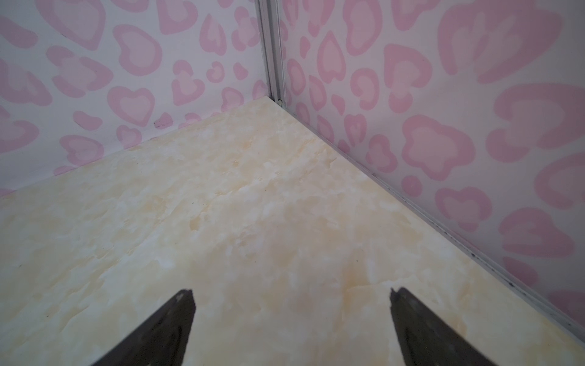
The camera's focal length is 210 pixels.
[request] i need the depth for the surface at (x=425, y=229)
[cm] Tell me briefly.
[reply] The depth is 24.5 centimetres.
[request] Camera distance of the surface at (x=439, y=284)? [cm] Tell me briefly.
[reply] The depth is 20.7 centimetres.
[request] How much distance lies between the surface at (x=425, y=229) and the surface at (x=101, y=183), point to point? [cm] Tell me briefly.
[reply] Around 48.7 centimetres.
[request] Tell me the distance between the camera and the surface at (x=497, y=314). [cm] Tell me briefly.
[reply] About 18.7 centimetres from the camera.
